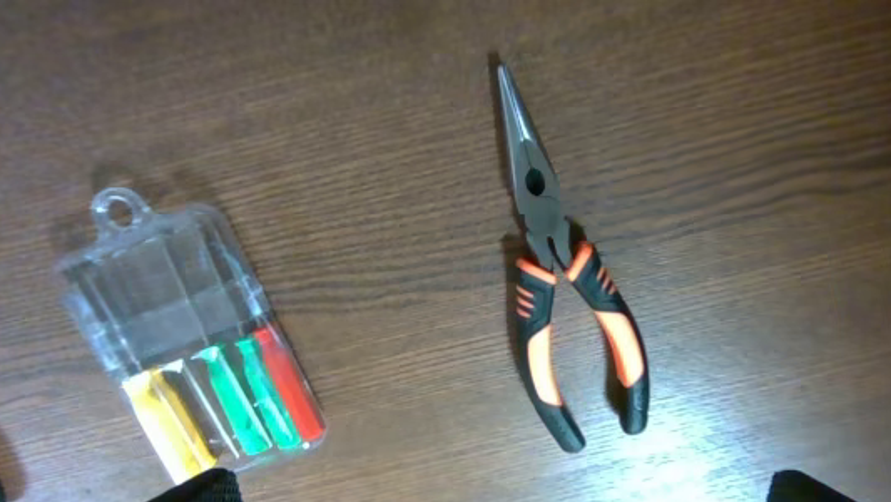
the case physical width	7.3 cm.
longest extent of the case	13.1 cm.
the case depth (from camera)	22.9 cm.
